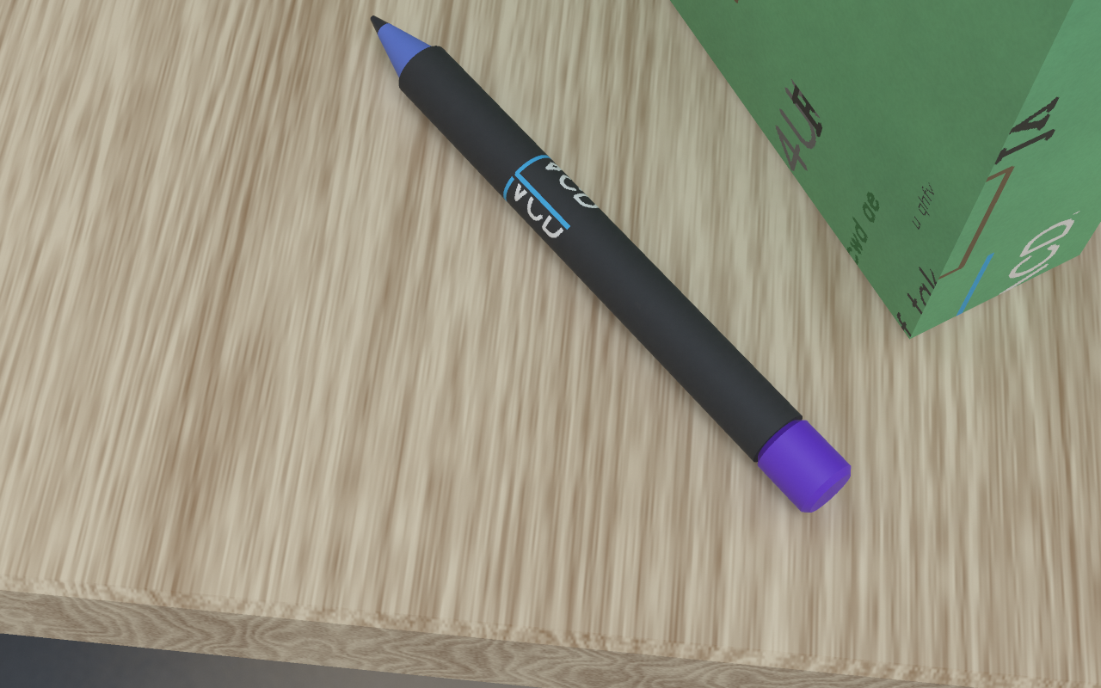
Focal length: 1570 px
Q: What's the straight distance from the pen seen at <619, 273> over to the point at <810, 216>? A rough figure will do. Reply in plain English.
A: Around 4 cm.
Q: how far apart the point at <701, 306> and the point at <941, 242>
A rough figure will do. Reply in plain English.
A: About 4 cm, straight-line.
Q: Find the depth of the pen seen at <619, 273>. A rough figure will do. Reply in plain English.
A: Close to 25 cm.
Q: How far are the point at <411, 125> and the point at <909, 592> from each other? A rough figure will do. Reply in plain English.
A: I'd say 12 cm.
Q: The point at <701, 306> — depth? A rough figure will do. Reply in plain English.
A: The camera is 26 cm from the point at <701, 306>.
